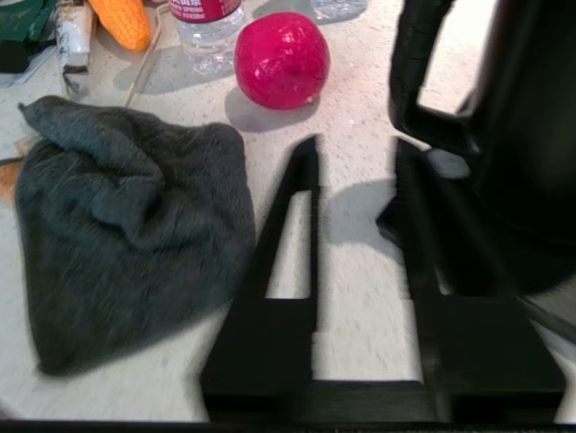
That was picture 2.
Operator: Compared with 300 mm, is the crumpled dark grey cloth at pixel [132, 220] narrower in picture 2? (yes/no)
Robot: Yes.
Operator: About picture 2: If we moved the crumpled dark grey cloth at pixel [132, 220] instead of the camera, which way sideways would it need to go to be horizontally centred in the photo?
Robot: Right.
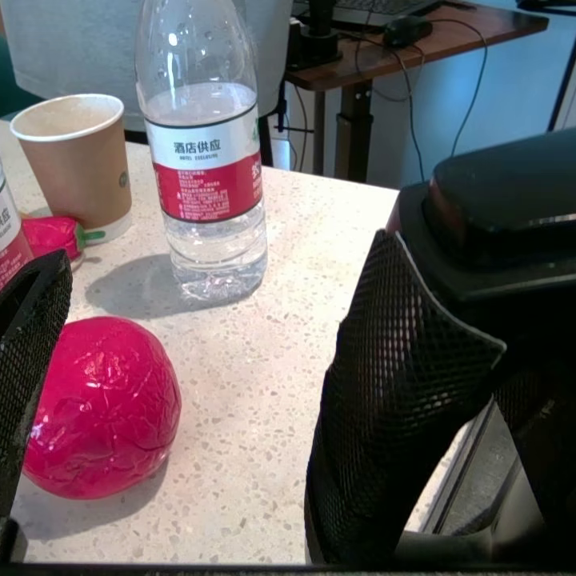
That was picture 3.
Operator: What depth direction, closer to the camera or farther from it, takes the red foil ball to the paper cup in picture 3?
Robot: Farther.
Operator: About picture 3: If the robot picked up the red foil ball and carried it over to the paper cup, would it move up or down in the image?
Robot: Up.
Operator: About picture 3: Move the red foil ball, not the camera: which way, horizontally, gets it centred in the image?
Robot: Right.
